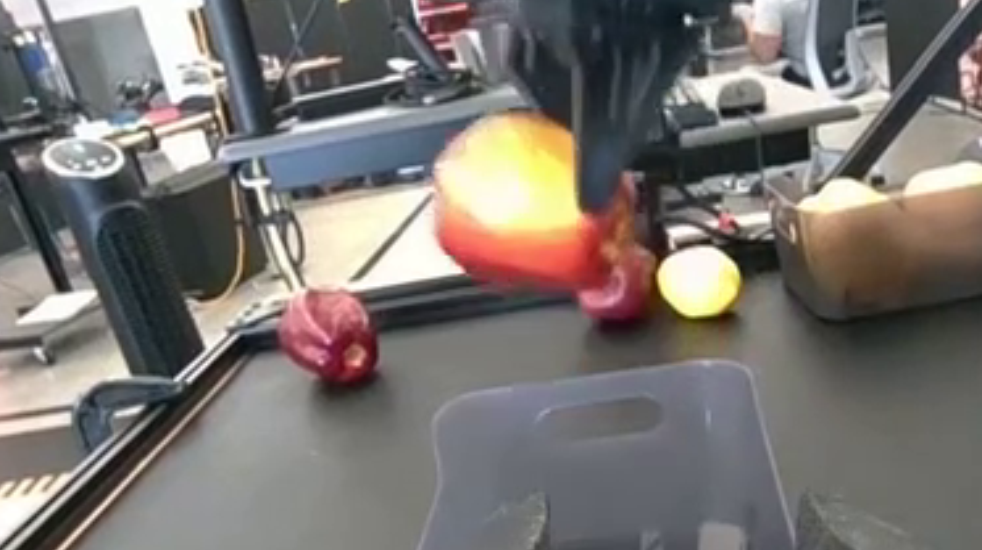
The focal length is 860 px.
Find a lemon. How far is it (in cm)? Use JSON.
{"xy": [701, 280], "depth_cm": 64.7}
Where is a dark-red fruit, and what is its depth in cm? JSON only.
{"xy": [325, 332], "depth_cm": 65.7}
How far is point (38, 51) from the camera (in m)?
3.47
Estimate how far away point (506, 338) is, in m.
0.70
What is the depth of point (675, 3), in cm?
30.2
